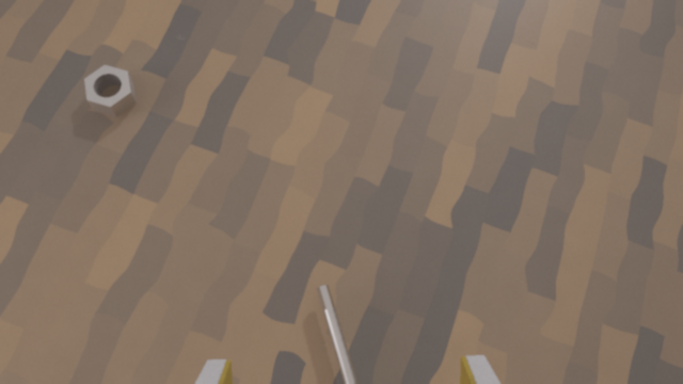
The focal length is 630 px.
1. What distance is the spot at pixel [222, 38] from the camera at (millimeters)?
roughly 307 mm
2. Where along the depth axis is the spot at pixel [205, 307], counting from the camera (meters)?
roughly 0.260 m
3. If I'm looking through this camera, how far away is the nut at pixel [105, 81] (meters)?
roughly 0.290 m
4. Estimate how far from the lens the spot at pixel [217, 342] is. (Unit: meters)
roughly 0.256 m
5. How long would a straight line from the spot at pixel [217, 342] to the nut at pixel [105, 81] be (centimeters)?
roughly 13.1 cm
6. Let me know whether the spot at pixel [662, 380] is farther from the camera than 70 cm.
no
